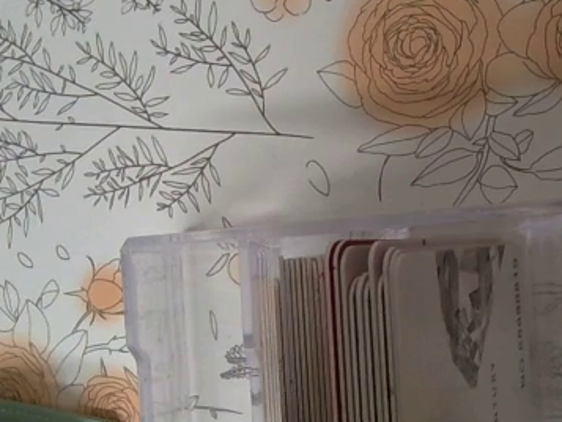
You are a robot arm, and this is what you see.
Prompt: Could you check if pixel <430, 151> is closer to the camera than 9 centimetres? (yes/no)
Response: No

Prompt: Pixel <144, 202> vs pixel <358, 74>: is the first one farther from the camera? (yes/no)
Response: Yes

Prompt: please estimate depth for pixel <66, 243>
Response: About 20.4 centimetres

